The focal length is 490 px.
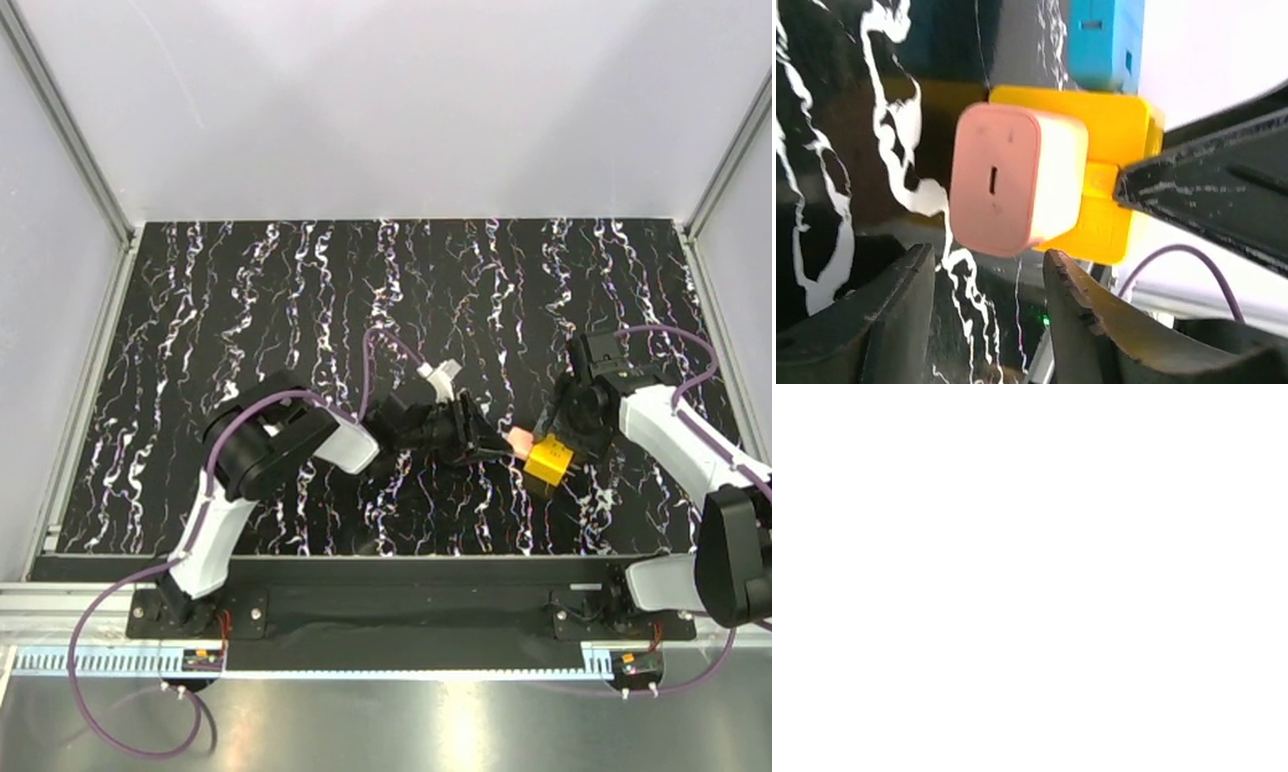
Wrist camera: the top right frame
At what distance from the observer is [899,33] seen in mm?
125

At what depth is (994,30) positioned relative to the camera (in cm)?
17.9

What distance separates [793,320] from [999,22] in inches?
5.03

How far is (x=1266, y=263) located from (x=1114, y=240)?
47mm

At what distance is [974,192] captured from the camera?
13.6 cm

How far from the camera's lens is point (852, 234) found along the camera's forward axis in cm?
11.9

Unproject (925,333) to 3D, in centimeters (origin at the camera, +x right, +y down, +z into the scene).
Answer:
(-3.1, 4.1, 13.7)

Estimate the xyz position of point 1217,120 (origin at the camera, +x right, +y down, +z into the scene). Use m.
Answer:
(0.079, -0.031, 0.214)

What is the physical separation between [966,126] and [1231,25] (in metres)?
0.46

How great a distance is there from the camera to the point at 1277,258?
5.98 inches

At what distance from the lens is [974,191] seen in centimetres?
13.6

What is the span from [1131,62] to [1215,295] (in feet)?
2.09

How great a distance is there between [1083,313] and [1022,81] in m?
0.14

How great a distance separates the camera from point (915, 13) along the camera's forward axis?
0.429 ft

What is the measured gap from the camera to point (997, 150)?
13.2cm

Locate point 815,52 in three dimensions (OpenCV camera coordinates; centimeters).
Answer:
(-4.6, -2.9, 9.9)

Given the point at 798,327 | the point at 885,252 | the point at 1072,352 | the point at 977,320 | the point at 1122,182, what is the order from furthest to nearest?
the point at 977,320, the point at 1122,182, the point at 885,252, the point at 1072,352, the point at 798,327

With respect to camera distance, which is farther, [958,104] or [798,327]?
[958,104]

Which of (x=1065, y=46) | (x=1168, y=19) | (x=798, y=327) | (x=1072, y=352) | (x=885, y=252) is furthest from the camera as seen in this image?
(x=1168, y=19)

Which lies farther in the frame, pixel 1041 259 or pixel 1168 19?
pixel 1168 19

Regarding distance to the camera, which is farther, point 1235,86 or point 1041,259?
point 1235,86

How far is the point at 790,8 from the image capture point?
3.60 inches

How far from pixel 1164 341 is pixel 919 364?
0.07 meters
